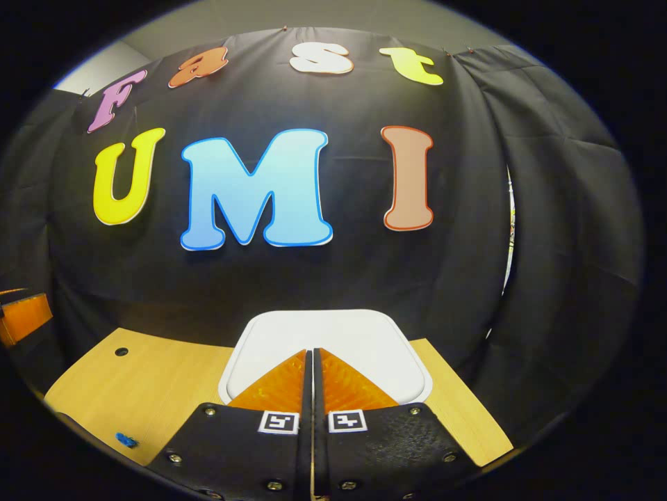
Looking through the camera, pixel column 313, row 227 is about 45.6 cm away.
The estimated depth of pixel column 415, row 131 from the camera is 45.9 cm.
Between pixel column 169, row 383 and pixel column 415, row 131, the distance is 95.4 cm.
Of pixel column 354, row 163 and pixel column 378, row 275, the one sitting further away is pixel column 378, row 275.
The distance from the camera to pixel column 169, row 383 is 33.5 cm.
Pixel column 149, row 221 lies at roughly 41.1 cm from the camera.
